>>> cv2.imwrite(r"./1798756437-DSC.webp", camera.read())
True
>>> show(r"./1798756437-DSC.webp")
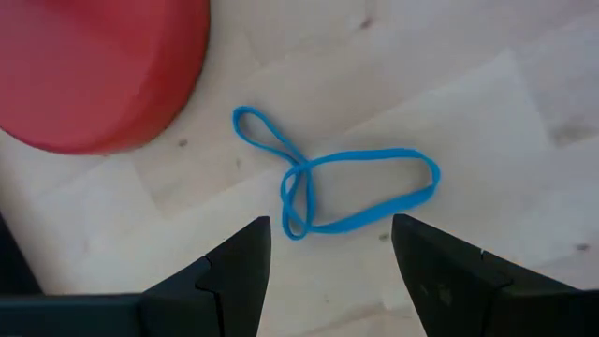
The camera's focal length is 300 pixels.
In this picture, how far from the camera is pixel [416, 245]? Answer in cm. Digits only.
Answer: 9
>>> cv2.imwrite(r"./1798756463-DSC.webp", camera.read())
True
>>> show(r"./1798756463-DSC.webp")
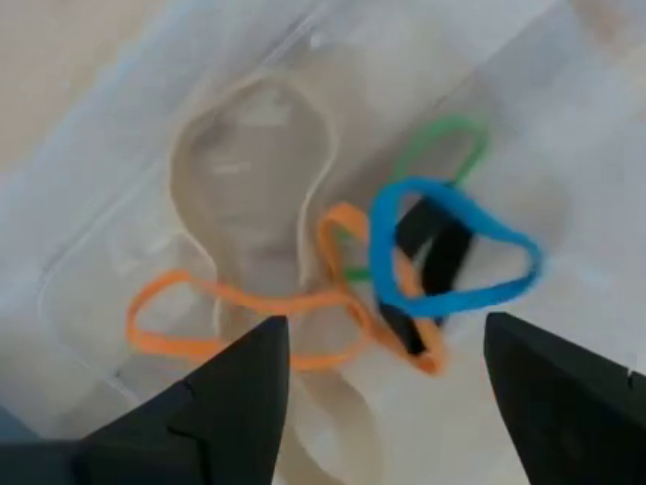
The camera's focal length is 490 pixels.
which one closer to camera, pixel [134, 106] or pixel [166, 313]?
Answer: pixel [134, 106]
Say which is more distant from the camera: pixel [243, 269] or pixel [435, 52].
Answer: pixel [243, 269]
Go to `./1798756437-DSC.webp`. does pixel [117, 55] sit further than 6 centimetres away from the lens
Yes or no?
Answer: yes
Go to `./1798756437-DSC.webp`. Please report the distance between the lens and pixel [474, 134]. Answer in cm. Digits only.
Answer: 13
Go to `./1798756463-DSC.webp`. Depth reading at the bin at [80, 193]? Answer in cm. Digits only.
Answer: 17
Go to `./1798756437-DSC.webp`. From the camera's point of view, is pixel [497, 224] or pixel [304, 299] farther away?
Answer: pixel [304, 299]
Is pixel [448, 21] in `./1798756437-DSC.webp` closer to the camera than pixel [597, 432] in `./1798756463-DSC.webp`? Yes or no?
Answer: no
